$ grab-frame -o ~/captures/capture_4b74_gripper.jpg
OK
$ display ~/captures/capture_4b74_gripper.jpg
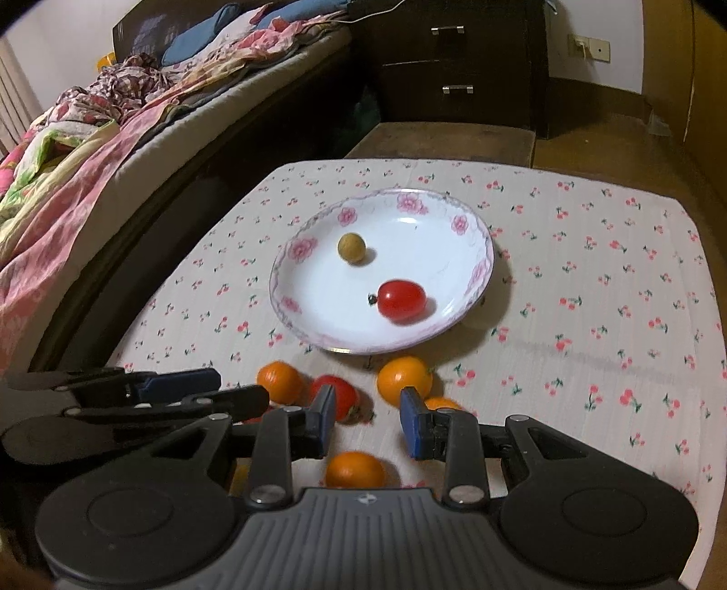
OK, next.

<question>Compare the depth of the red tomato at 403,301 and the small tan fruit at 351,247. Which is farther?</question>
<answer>The small tan fruit</answer>
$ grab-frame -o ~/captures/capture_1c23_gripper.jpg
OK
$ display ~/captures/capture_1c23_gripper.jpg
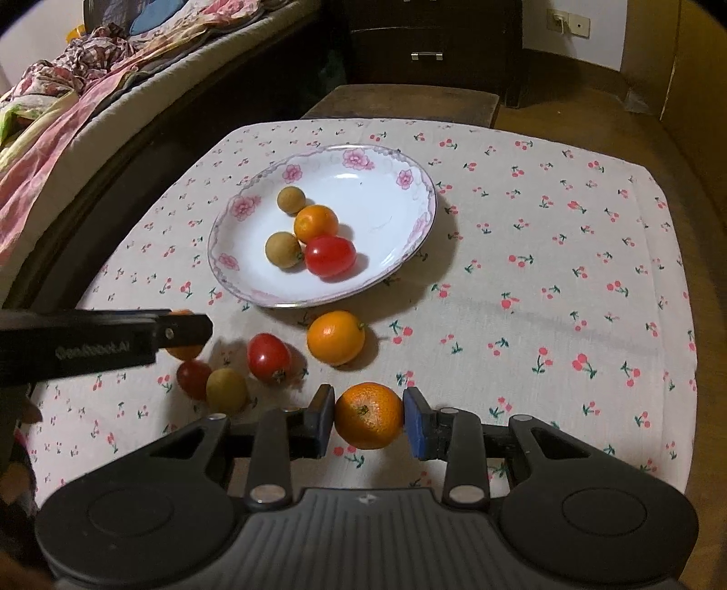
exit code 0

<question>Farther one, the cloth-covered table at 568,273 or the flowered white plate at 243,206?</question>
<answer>The flowered white plate</answer>
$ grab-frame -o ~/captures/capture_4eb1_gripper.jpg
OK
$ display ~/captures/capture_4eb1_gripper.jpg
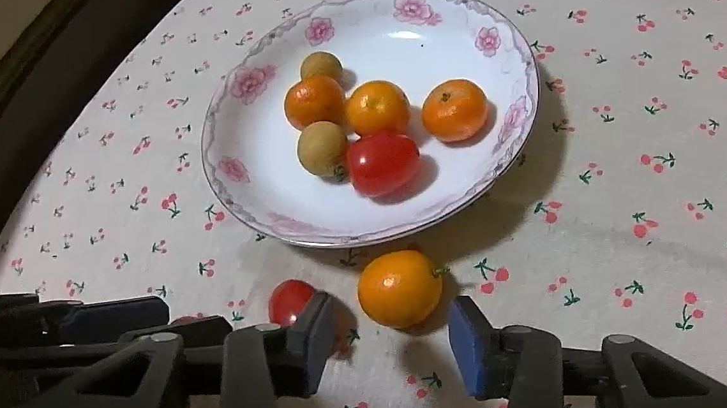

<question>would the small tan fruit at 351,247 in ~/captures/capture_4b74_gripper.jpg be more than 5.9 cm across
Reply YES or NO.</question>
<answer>NO</answer>
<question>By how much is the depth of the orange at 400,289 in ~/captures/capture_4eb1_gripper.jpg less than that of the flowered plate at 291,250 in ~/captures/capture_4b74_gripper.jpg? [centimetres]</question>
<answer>11.6 cm</answer>
